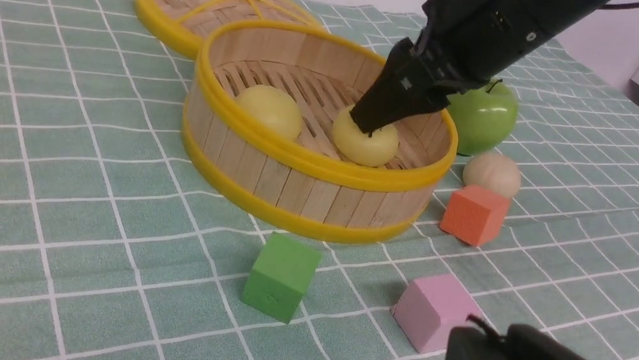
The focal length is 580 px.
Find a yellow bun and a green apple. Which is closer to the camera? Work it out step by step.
Yellow bun: at (369, 151), depth ≈ 46.7 cm
Green apple: at (484, 107), depth ≈ 53.9 cm
Comparison: 46.7 < 53.9
Closer: yellow bun
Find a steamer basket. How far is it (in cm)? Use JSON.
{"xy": [335, 201], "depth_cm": 39.9}
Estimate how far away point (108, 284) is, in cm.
32.9
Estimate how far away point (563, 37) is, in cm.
110.2
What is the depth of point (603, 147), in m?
0.758
